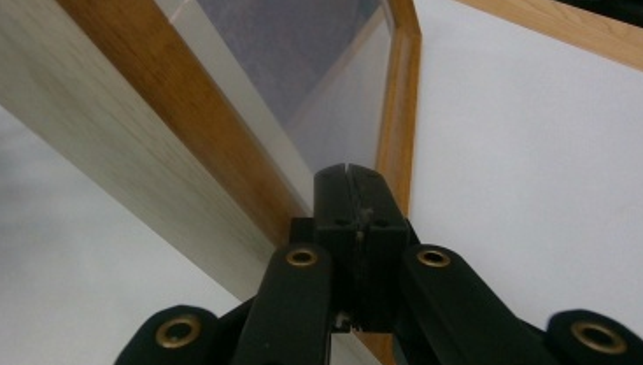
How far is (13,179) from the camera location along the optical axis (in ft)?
0.75

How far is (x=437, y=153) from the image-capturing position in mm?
228

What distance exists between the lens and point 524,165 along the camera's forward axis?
21.9cm

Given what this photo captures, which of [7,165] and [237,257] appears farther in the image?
[7,165]

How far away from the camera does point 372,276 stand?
3.21 inches

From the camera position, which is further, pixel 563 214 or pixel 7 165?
pixel 7 165

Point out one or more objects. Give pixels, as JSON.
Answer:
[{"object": "glass", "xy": [288, 50]}]

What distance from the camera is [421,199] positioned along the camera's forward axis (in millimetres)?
207

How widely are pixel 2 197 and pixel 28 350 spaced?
0.352 feet

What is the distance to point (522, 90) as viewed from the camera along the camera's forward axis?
261 mm

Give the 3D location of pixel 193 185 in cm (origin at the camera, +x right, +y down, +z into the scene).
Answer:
(-2.8, 0.1, 8.1)

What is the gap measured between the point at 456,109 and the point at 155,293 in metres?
0.21

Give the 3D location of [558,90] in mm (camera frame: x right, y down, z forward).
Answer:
(158, -62, 259)

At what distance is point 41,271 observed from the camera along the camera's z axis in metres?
0.19

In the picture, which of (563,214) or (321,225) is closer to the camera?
(321,225)

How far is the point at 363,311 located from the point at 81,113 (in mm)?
71

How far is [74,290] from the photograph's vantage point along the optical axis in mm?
181

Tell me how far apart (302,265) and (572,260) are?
6.46 inches
